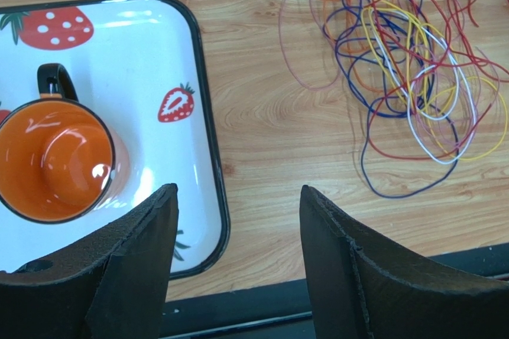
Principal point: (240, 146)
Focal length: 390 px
Query: Estimate the camera-relative 3D coordinates of the orange mug. Units: cm. Axes: x right, y down, z forward.
Result: (-16.8, 1.5, 34.2)
